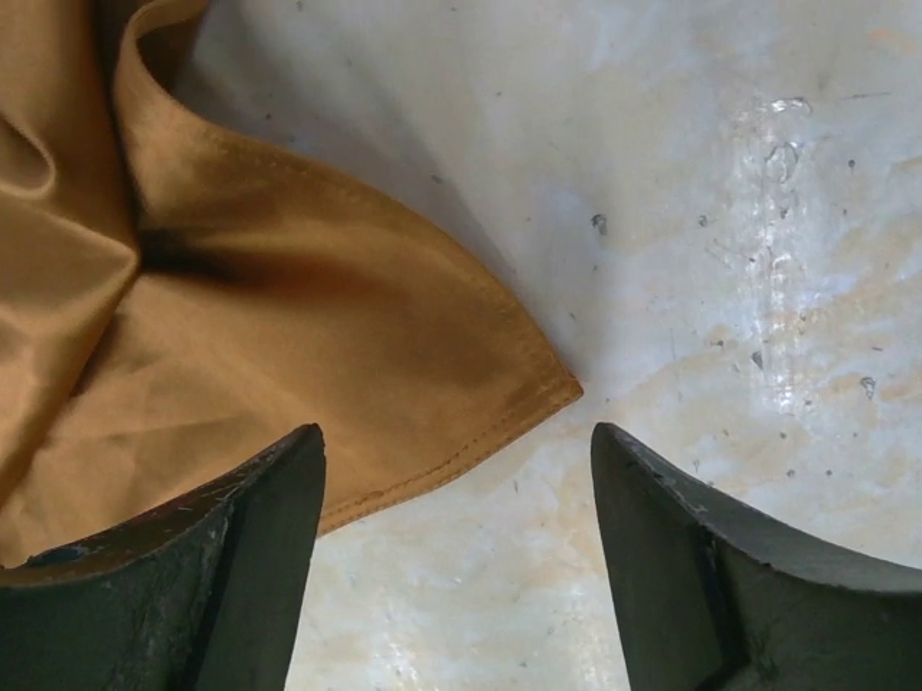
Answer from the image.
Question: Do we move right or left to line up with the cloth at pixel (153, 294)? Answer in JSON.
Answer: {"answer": "left"}

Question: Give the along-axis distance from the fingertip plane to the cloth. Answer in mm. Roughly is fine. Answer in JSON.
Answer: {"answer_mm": 43}

